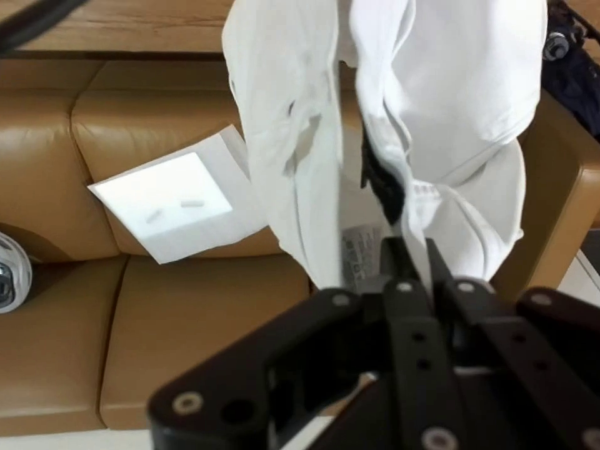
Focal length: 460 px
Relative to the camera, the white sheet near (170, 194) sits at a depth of 115 centimeters.
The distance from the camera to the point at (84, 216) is 117 centimeters.
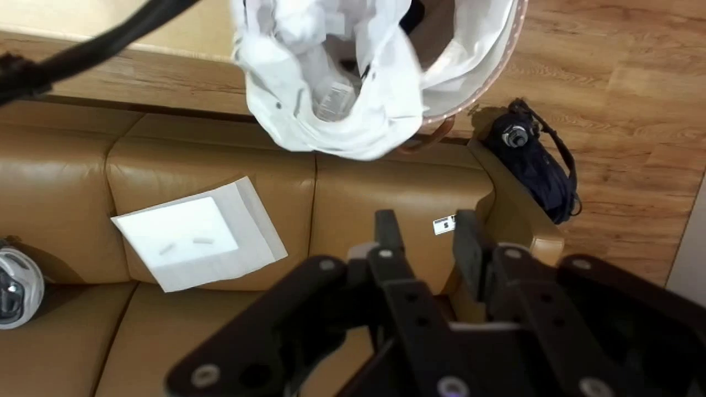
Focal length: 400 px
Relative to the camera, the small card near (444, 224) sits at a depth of 127 centimeters.
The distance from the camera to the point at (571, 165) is 133 centimeters.
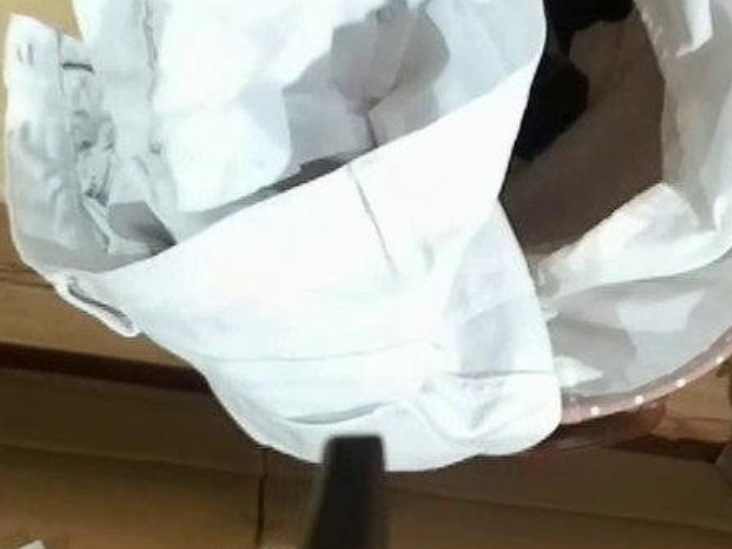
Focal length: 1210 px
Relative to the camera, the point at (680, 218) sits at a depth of 68 centimeters.
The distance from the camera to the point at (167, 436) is 126 centimeters.
